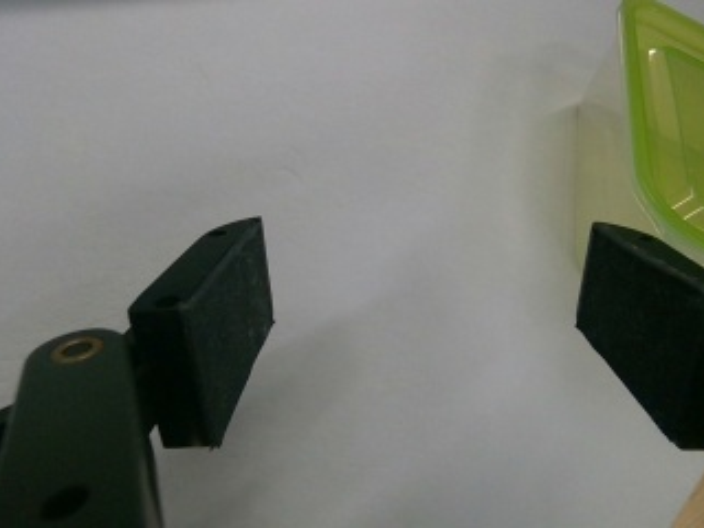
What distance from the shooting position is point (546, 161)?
21.2 cm

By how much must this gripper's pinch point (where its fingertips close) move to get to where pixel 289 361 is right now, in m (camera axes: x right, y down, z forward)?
(-0.031, 0.032, 0.027)

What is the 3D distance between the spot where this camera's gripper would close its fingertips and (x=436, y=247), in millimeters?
65

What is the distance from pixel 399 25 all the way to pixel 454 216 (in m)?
0.118

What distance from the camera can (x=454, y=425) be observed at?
5.34 inches

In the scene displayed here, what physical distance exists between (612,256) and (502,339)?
2.63 inches

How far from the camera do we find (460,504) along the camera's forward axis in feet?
0.408

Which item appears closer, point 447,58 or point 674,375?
point 674,375

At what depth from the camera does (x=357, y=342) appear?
0.467 feet

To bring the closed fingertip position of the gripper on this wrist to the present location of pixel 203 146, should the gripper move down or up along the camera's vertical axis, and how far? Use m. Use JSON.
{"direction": "up", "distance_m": 0.035}

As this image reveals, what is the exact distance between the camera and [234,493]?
0.114m

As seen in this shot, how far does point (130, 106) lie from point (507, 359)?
15.1cm

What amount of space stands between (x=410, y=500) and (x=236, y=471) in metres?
0.044

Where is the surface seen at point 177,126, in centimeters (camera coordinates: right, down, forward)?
(-5.9, -4.7, 16.8)

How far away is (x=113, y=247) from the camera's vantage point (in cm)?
13.9

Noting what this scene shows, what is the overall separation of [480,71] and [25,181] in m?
0.196

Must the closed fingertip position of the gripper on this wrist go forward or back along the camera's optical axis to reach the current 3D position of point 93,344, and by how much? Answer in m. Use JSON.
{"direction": "back", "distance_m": 0.033}

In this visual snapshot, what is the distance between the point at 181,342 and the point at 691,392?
0.080 metres

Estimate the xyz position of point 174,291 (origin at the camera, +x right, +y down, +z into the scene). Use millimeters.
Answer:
(-27, 4, 76)

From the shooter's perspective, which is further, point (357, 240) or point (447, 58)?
point (447, 58)

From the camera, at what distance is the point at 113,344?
0.073 meters

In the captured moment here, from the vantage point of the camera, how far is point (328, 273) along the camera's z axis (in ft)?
0.500

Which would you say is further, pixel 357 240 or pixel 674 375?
pixel 357 240

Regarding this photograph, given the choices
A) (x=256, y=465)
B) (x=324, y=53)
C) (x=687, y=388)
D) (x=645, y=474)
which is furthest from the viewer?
(x=324, y=53)

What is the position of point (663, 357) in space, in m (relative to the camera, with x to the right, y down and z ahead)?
(0.054, 0.016, 0.078)

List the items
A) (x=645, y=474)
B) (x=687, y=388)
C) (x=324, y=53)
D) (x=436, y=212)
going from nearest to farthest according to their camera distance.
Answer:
(x=687, y=388) → (x=645, y=474) → (x=436, y=212) → (x=324, y=53)

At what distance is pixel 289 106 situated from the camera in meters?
0.187
